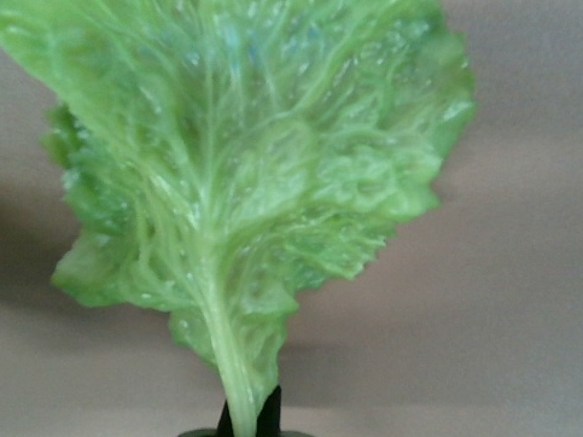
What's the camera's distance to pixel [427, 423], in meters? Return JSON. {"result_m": 0.173}
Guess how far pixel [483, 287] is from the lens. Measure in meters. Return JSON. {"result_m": 0.148}
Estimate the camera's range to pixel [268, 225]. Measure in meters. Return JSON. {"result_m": 0.119}
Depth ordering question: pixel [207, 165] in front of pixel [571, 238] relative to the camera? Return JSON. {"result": true}
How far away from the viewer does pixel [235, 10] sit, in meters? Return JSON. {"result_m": 0.107}
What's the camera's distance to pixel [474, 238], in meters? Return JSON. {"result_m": 0.141}
